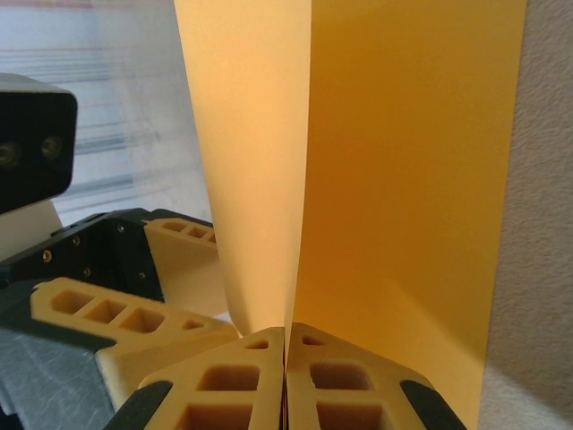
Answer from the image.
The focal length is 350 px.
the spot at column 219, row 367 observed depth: 71 mm
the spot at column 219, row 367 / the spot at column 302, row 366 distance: 17 mm
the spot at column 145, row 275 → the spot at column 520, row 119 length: 161 mm
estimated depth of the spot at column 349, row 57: 92 mm
